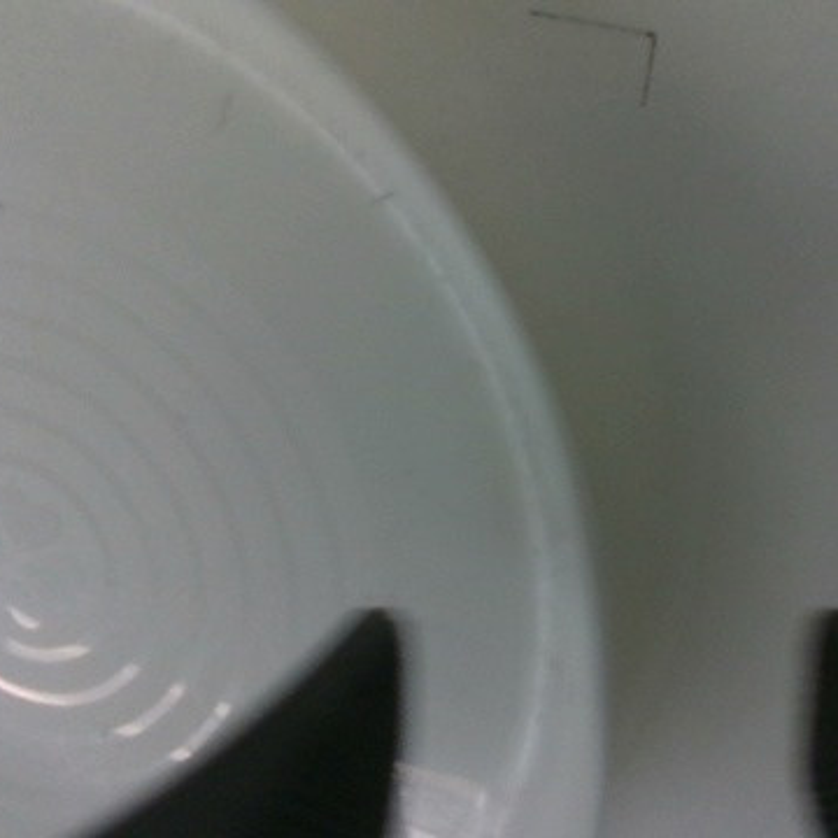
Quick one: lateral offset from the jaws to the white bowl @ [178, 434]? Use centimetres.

left: 5.9 centimetres

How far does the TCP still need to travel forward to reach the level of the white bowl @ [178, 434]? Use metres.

0.040 metres

